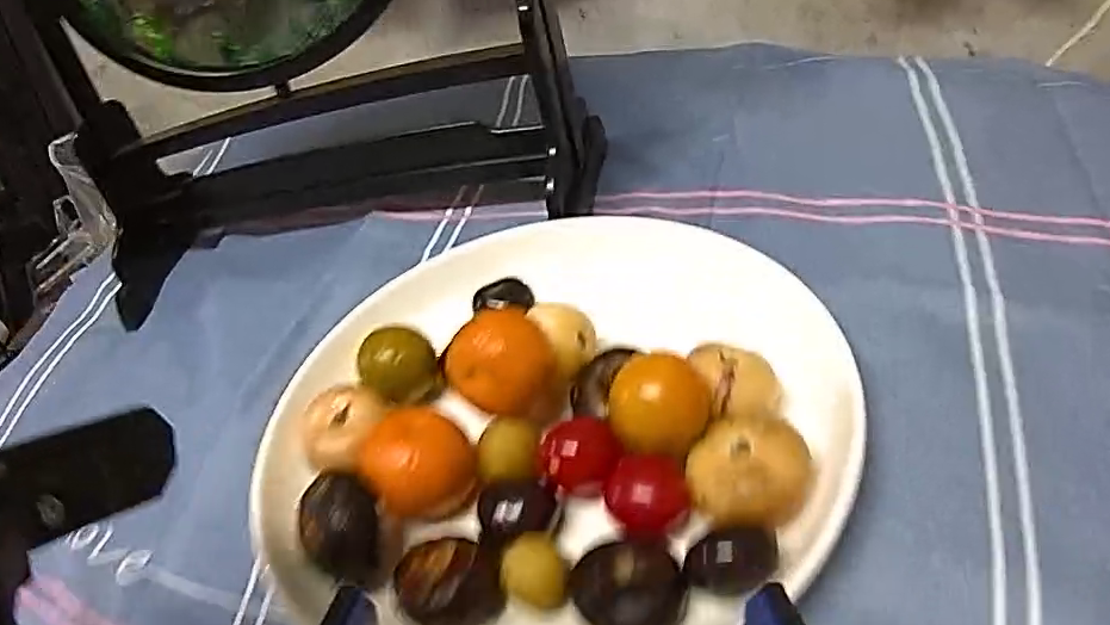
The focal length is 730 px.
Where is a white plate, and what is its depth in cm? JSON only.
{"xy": [650, 282], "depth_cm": 35.2}
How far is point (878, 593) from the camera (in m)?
0.238
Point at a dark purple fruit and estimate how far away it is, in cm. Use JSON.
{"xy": [631, 589], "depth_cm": 23.9}
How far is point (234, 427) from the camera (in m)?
0.369
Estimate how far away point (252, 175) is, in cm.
46.6
